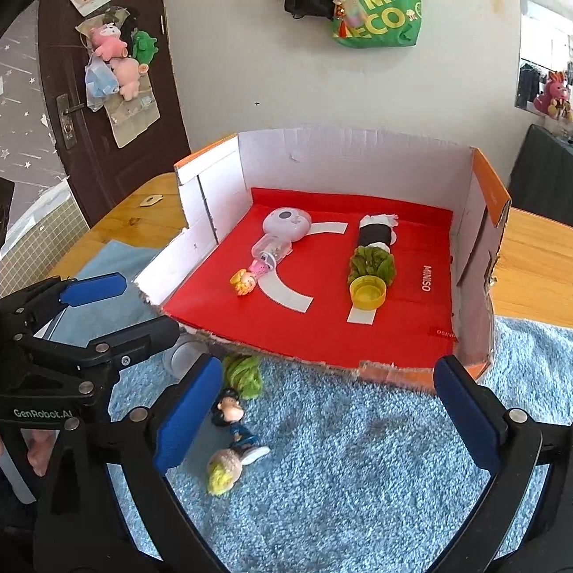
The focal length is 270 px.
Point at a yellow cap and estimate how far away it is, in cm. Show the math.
Location: (368, 291)
Edges: (350, 293), (385, 293)
Apparent size = 385 - 350 = 35 px
Real size ~ 3.0 cm
Distance from the camera = focal length * real size / apparent size = 270 * 3.0 / 35 = 23.1 cm
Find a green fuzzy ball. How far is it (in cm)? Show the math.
Location: (373, 261)
Edges: (350, 265), (395, 266)
Apparent size = sqrt((395 - 350)**2 + (266 - 265)**2) = 45 px
Real size ~ 4.0 cm
Distance from the camera = focal length * real size / apparent size = 270 * 4.0 / 45 = 24.0 cm
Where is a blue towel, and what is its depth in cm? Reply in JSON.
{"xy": [368, 480], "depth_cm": 13.3}
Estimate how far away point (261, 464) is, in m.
0.144
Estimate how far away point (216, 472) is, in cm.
12.6
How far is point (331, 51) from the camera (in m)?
0.875
